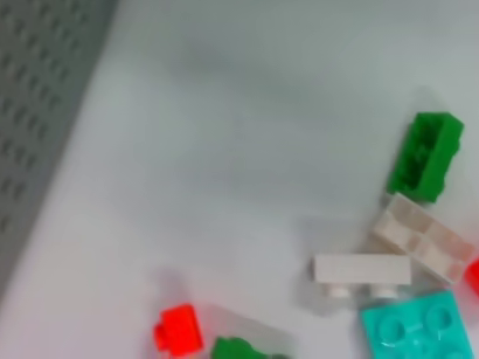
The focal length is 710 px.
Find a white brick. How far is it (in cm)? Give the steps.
Position in the image: (362, 269)
Edge pixels: (314, 275), (410, 275)
Apparent size = 410 - 314 = 96 px
Actual size ≈ 3.2 cm
Distance = focal length · actual size / apparent size = 710 · 3.2 / 96 = 23.7 cm
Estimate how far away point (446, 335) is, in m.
0.23
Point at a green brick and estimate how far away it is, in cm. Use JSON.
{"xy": [427, 157], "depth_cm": 25.0}
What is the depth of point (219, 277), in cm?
25.1
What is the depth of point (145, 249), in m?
0.26
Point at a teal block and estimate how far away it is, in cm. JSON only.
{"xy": [420, 330], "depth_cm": 23.4}
